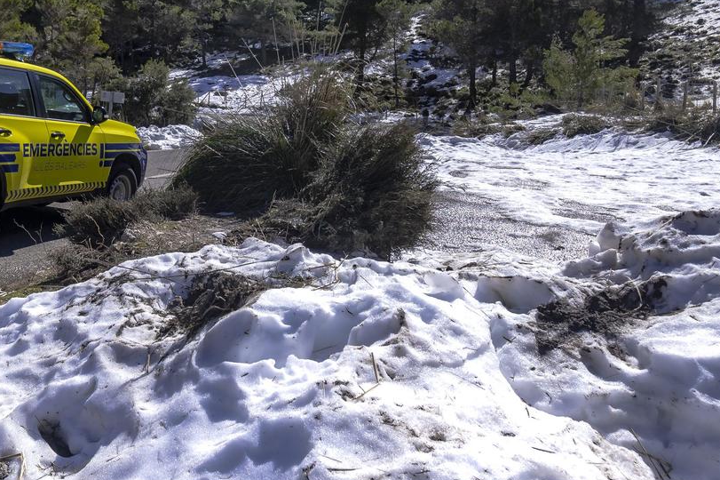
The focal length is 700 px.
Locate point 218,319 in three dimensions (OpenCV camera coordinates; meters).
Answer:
(-0.68, 0.35, 3.29)

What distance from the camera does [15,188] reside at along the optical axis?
5.83 m

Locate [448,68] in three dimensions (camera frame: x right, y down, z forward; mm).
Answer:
(4775, -10023, 41001)

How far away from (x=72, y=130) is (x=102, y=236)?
1723mm

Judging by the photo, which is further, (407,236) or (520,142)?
(520,142)

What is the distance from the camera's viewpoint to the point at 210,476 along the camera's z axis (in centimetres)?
242

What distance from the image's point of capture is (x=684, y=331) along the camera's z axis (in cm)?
359

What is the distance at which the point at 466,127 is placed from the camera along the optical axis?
17.9 m

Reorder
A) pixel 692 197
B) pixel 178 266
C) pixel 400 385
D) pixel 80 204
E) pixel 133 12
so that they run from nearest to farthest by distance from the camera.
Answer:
pixel 400 385
pixel 178 266
pixel 80 204
pixel 692 197
pixel 133 12

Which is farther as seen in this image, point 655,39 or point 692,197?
point 655,39

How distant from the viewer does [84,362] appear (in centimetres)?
317

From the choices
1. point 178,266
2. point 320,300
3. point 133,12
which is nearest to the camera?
point 320,300

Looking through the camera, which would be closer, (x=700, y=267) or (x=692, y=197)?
(x=700, y=267)

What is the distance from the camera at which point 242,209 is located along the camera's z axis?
6.82 m

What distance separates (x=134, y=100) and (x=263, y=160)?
1333 centimetres

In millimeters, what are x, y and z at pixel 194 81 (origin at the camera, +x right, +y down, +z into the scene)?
(-8363, -7948, 33506)

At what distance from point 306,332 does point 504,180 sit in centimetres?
654

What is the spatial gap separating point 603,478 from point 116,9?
37.6 metres

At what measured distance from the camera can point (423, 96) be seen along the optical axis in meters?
35.6

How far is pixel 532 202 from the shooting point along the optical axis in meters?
7.71

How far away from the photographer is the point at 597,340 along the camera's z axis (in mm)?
3556

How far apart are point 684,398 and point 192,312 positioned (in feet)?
6.89

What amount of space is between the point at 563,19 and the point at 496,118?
74.2ft
